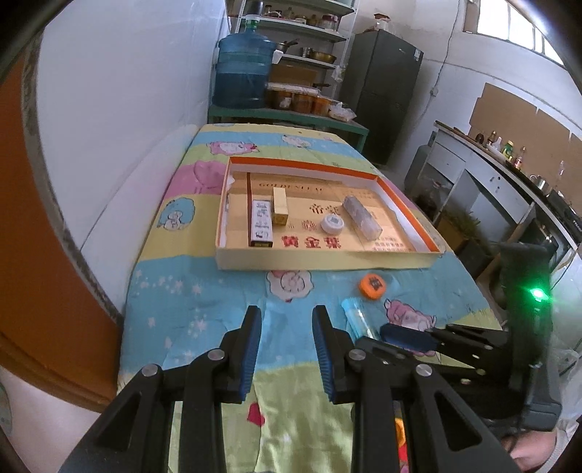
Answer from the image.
Depth comparison between the surface at (419, 279) and the surface at (346, 349): which is farther?
Answer: the surface at (419, 279)
Which one is deeper in the image, the surface at (315, 112) or the surface at (366, 296)?
Answer: the surface at (315, 112)
Need the farther of the surface at (302, 360) and the surface at (468, 283) from the camera.
Answer: the surface at (468, 283)
From the camera, how far is the surface at (377, 272) in centimeters? No need to be exact.
Answer: 26 centimeters
